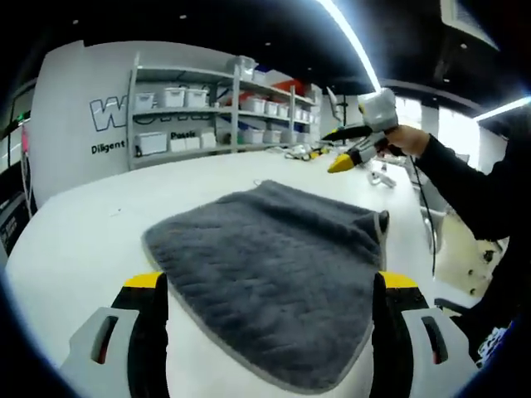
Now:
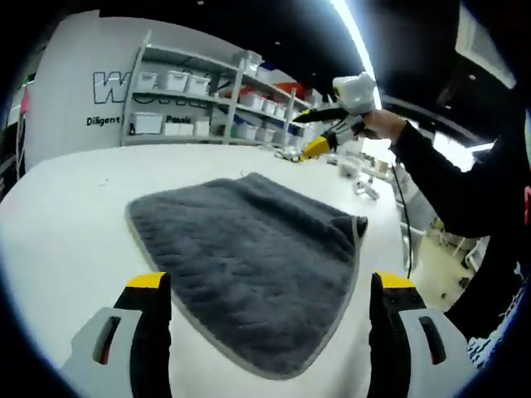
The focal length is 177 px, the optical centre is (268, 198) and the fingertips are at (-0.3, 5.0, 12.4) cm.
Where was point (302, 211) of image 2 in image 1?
[322, 217]
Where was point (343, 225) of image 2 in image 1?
[366, 225]
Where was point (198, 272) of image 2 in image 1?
[224, 299]
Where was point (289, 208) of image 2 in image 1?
[307, 215]
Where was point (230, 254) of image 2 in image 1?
[253, 275]
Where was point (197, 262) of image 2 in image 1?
[221, 289]
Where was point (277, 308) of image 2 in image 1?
[305, 328]
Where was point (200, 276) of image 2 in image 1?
[226, 304]
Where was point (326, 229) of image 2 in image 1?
[349, 232]
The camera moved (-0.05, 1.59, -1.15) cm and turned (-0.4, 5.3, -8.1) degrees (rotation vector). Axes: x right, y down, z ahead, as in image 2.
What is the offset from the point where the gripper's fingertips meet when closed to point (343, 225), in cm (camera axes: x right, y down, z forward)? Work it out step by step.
In image 1: (366, 225)
Lens distortion: too large to triangulate
Estimated depth ≈ 27.0 cm
Right of the camera ≈ 12.4 cm
Down from the camera ≈ 4.5 cm
Offset = (right, down, depth) - fingertips = (12.4, 4.5, 27.0) - (-0.3, 5.0, 12.4) = (12.7, -0.5, 14.6) cm
Is that point where the fingertips would close? no
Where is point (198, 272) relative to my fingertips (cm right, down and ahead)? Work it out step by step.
In image 1: (224, 299)
Lens distortion: too large to triangulate
Estimated depth ≈ 15.8 cm
Right of the camera ≈ -7.1 cm
Down from the camera ≈ 7.5 cm
Offset = (right, down, depth) - fingertips = (-7.1, 7.5, 15.8) - (-0.3, 5.0, 12.4) = (-6.8, 2.5, 3.4) cm
Is that point where the fingertips would close? no
